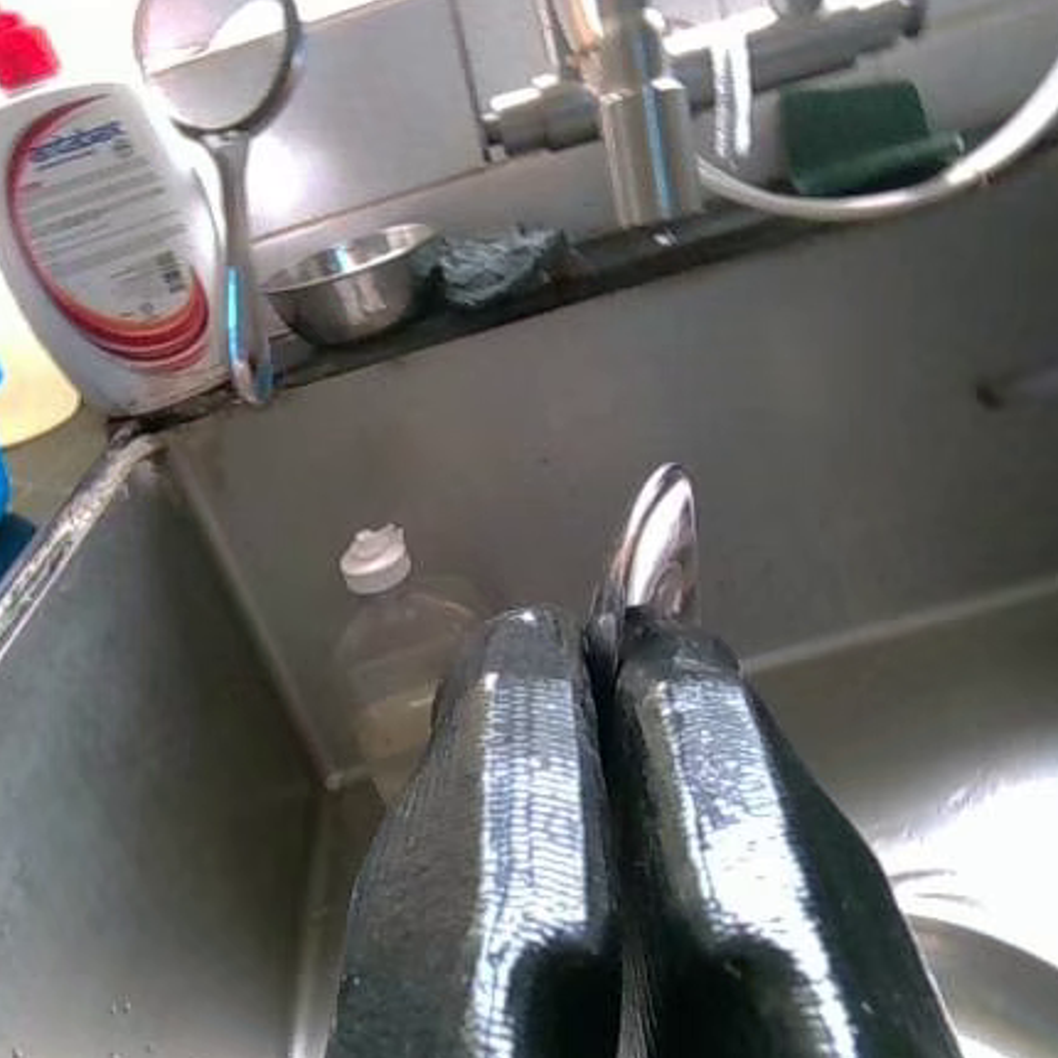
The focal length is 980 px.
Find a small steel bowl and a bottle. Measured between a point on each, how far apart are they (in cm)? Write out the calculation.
Small steel bowl: pixel (348, 291), depth ~ 42.2 cm
Bottle: pixel (97, 217), depth ~ 40.3 cm
Offset in the image plane ~ 10.4 cm
Depth offset = 42.2 - 40.3 = 1.9 cm
Distance = sqrt(offset in the image plane**2 + depth offset**2) = sqrt(10.4**2 + 1.9**2) = 10.6 cm
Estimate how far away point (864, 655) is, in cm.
52.2
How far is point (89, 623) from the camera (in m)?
0.34
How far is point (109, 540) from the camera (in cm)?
37.2
